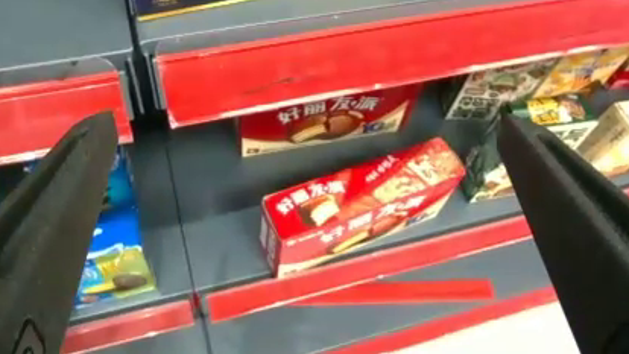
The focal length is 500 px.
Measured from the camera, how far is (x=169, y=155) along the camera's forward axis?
68.1cm

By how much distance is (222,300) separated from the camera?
613mm

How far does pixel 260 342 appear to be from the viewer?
0.863m

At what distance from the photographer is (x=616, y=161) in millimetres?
691

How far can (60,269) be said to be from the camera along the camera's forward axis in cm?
8.6

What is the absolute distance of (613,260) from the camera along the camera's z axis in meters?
0.085

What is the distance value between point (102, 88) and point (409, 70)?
0.610 ft

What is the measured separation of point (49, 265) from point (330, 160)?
63.2 cm

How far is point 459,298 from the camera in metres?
0.956

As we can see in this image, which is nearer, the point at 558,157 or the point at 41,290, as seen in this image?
the point at 41,290

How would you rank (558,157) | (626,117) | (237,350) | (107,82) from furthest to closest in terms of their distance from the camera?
(237,350) → (626,117) → (107,82) → (558,157)

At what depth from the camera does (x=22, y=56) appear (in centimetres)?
25.1

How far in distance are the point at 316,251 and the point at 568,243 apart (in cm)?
50.1

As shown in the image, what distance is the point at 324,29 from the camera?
0.287 metres

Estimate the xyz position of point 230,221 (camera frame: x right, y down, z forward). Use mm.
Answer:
(-113, 57, 647)

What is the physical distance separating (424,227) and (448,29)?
394mm

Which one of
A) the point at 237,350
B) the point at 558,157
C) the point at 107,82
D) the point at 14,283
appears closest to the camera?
the point at 14,283

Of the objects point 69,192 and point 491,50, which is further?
point 491,50

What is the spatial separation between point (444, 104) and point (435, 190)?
19.9 cm

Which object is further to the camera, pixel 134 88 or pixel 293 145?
pixel 293 145

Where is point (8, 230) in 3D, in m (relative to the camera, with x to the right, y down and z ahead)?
(-0.051, 0.009, 0.079)

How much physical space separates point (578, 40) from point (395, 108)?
1.158ft

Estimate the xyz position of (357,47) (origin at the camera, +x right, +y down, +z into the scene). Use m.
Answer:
(0.025, -0.077, 0.295)
